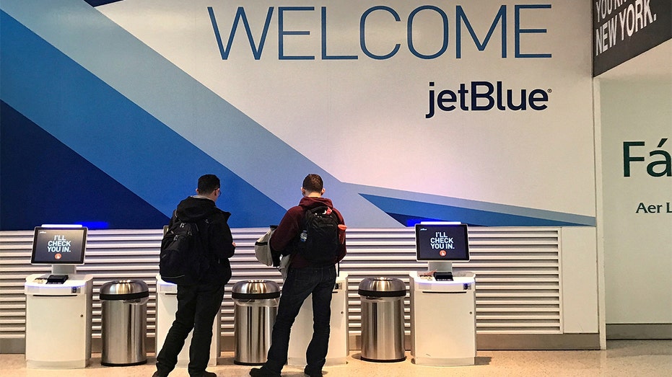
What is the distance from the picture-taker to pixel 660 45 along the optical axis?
4.91m

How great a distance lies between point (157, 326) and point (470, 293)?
270 cm

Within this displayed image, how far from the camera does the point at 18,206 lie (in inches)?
259

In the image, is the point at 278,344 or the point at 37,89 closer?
the point at 278,344

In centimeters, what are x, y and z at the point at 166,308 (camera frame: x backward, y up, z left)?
(-593, -102, 144)

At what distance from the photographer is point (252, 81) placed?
660cm

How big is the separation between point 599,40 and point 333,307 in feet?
11.2

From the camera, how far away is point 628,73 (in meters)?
6.27

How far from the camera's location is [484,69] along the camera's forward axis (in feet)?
21.7

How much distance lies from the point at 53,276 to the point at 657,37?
5172 mm

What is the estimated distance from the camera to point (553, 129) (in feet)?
21.6

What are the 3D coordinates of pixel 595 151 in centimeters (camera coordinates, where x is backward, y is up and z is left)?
(-658, 35, -245)

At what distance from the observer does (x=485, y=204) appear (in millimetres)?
6602

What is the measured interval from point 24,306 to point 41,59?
235 cm

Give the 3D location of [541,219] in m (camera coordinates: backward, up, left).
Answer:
(-6.59, -0.29, -1.95)

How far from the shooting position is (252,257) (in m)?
6.58

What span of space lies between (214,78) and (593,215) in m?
3.81

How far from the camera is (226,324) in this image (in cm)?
659

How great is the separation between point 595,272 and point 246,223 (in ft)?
10.9

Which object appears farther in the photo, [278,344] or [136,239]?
[136,239]
